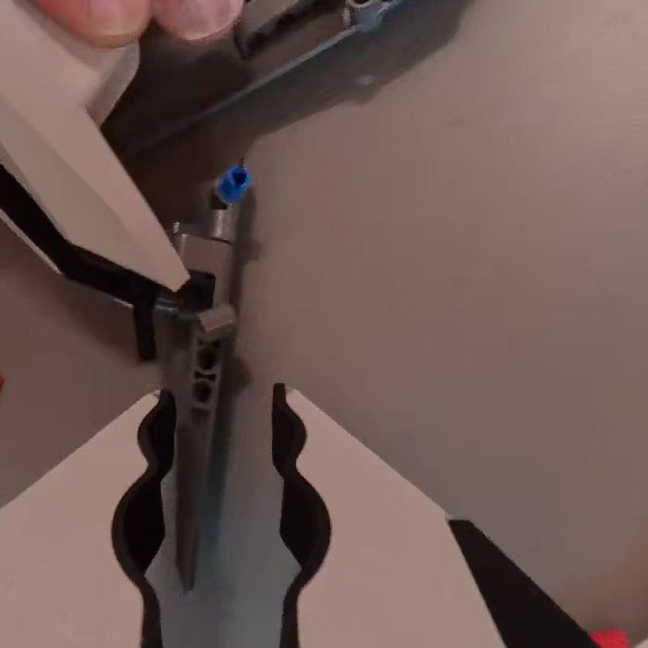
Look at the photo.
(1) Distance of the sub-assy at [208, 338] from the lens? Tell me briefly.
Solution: Roughly 0.153 m.
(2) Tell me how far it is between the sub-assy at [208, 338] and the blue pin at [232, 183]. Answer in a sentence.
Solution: They're about 0.037 m apart.
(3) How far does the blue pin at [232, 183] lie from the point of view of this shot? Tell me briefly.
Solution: Depth: 0.157 m.
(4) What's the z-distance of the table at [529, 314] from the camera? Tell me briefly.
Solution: Looks like 0.149 m.
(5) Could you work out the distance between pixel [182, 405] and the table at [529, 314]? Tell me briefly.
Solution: About 0.084 m.
